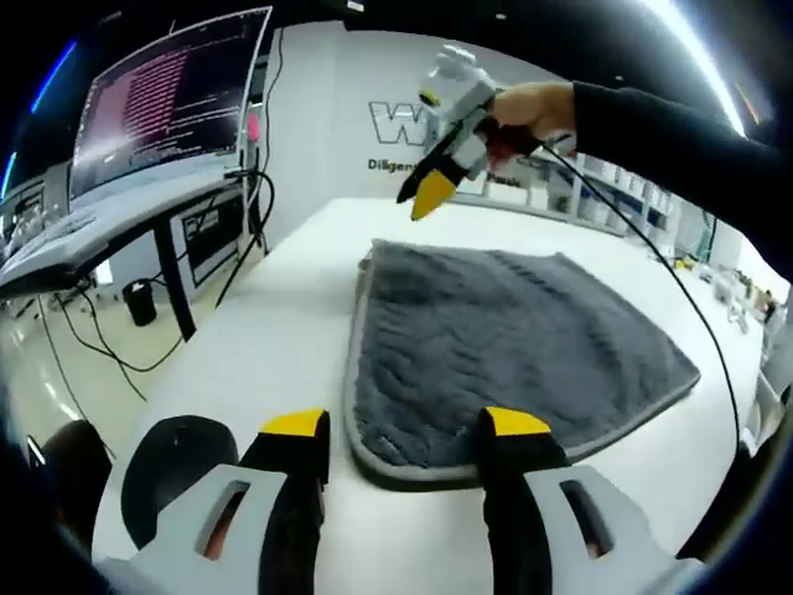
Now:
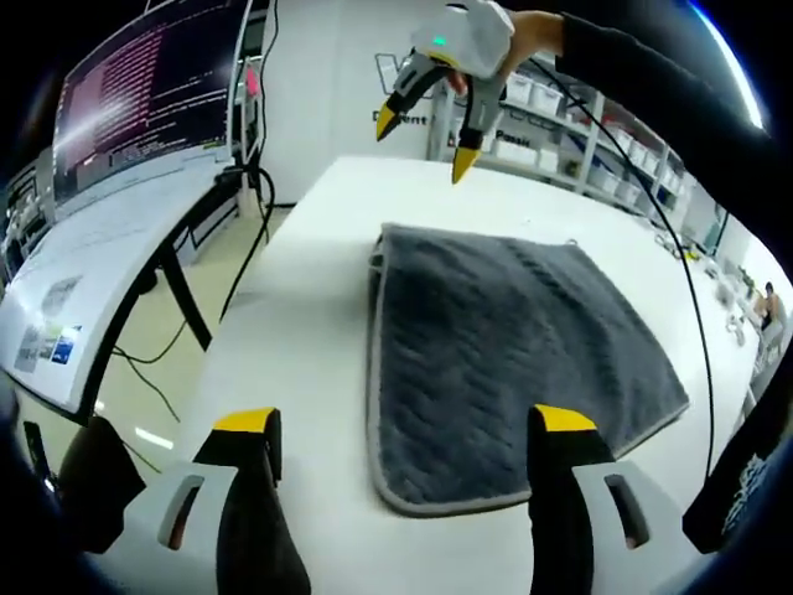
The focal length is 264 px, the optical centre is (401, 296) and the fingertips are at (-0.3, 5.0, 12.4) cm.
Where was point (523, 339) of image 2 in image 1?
[511, 320]
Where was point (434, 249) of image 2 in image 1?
[420, 256]
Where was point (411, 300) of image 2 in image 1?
[396, 292]
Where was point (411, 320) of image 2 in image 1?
[396, 305]
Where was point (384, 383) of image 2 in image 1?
[366, 353]
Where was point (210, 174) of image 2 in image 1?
[219, 174]
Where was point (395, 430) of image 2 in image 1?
[375, 392]
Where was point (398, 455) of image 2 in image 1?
[376, 412]
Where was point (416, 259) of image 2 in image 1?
[403, 263]
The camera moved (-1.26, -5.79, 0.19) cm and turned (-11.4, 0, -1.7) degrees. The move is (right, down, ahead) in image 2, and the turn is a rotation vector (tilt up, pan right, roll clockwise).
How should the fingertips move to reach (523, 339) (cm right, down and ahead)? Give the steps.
Same point in image 1: (511, 320)
Lens distortion: small
Corrected for the turn = (511, 320) rotated by (11.4, 0, 1.7) degrees = (511, 271)
Parallax in y = 271 - 339 = -68 px
Pixels from centre = 271 - 296 = -25 px
Depth = (focal length * move down - pixels from centre * move ahead) / parallax = (264 * (-5.79) - (-25) * 0.19) / (-68) = (-1528.56 - (-4.75)) / (-68) = -1523.81 / (-68) = 22.4 cm
Right of the camera ≈ 11.3 cm
Down from the camera ≈ 4.0 cm
Offset = (right, down, depth) - fingertips = (11.3, 4.0, 22.4) - (-0.3, 5.0, 12.4) = (11.6, -1.0, 10.0) cm
Would the fingertips close on that exact spot? no
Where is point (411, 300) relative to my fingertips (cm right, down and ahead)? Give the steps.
Same point in image 1: (396, 292)
Lens distortion: small
Corrected for the turn = (396, 292) rotated by (11.4, 0, 1.7) degrees = (397, 238)
Parallax in y = 238 - 300 = -62 px
Pixels from centre = 238 - 296 = -58 px
Depth = (focal length * move down - pixels from centre * move ahead) / parallax = (264 * (-5.79) - (-58) * 0.19) / (-62) = (-1528.56 - (-11.02)) / (-62) = -1517.54 / (-62) = 24.5 cm
Right of the camera = (x - centre x) * depth / focal length = (411 - 401) * 24.5 / 264 = 0.9 cm
Down from the camera = (y - centre y) * depth / focal length = (300 - 296) * 24.5 / 264 = 0.4 cm
Offset = (right, down, depth) - fingertips = (0.9, 0.4, 24.5) - (-0.3, 5.0, 12.4) = (1.2, -4.6, 12.1) cm
Would the fingertips close on that exact spot? no
